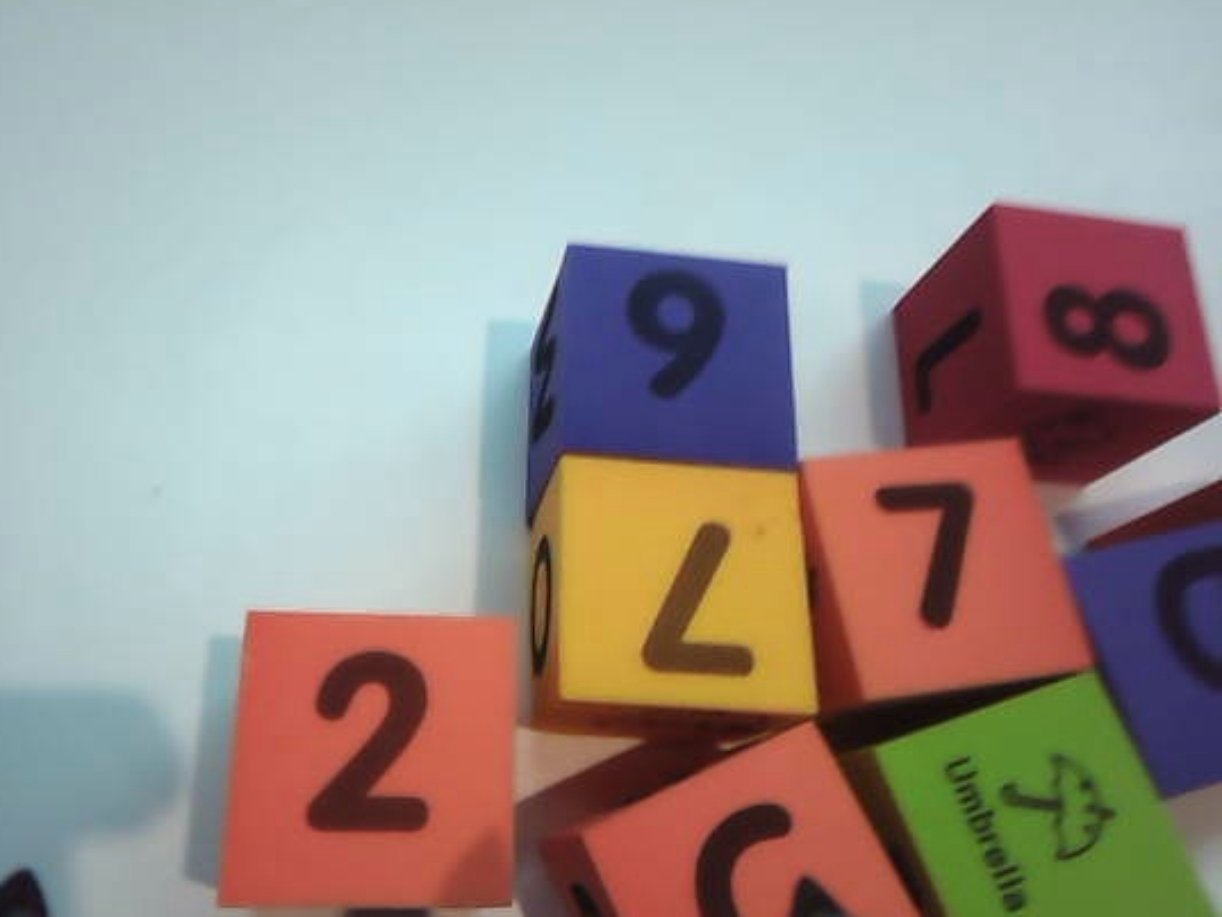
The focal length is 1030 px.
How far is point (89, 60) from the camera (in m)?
0.29
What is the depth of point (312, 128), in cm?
28.8
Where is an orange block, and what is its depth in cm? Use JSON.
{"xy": [374, 720], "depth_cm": 18.4}
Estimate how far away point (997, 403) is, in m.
0.24
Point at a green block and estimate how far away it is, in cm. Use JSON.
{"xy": [1022, 815], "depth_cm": 19.5}
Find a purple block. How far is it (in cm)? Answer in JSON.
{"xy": [663, 351], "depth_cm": 22.0}
